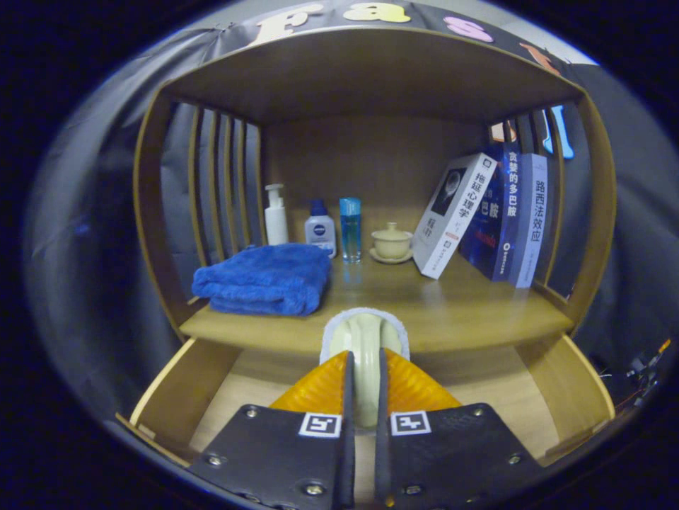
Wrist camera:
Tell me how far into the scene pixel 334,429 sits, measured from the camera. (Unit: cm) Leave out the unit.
5.6
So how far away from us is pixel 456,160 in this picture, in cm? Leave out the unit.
39.8
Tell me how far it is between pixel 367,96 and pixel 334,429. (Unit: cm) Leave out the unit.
48.3
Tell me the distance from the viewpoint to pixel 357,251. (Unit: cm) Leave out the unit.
46.9
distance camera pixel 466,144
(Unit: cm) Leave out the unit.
42.5
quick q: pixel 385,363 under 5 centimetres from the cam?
No
